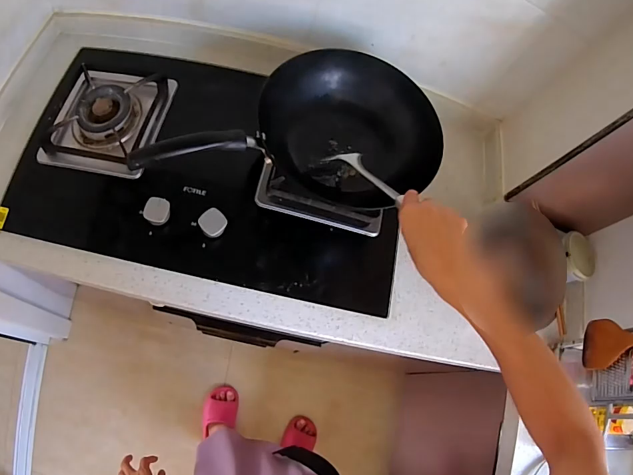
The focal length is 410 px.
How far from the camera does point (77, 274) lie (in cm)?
59.9

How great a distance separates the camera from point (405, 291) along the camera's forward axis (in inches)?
28.78

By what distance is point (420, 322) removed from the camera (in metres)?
0.723

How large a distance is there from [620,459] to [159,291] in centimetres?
115.7

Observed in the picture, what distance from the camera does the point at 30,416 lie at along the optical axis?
3.679 ft

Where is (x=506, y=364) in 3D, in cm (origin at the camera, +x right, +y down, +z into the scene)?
(18.6, 11.9, 35.5)

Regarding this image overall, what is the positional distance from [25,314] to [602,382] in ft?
5.488

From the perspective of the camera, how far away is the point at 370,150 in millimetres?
703

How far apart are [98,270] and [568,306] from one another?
98.7cm

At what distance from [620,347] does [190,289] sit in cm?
76.3

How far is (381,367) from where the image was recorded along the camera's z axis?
1392 mm

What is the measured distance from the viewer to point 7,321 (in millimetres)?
1150

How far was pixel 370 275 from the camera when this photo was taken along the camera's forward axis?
72.2 centimetres

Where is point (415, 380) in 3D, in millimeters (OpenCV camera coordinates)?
(344, 490, 1332)

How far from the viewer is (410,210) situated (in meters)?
0.438

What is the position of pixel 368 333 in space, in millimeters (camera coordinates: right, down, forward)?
(91, 167, 696)

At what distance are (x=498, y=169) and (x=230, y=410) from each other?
110.5 centimetres

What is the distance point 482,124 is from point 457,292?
0.636 meters
